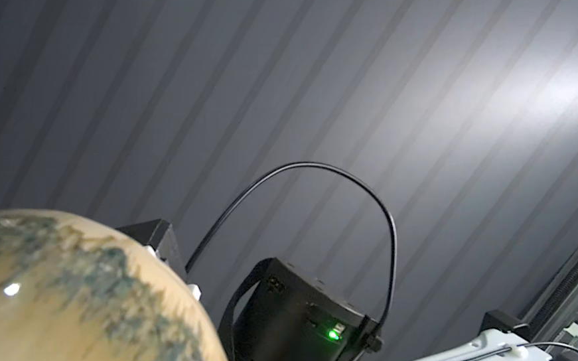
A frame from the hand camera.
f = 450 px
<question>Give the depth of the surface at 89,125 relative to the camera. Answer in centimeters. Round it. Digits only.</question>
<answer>61</answer>
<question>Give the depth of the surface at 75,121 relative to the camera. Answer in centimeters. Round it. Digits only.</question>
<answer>60</answer>
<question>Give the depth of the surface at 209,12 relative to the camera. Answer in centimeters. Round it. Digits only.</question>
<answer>64</answer>
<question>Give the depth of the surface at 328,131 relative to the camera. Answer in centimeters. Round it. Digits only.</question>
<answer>70</answer>
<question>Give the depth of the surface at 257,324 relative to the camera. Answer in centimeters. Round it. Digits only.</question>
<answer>24</answer>
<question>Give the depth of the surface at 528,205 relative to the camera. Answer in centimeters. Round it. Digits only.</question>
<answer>78</answer>
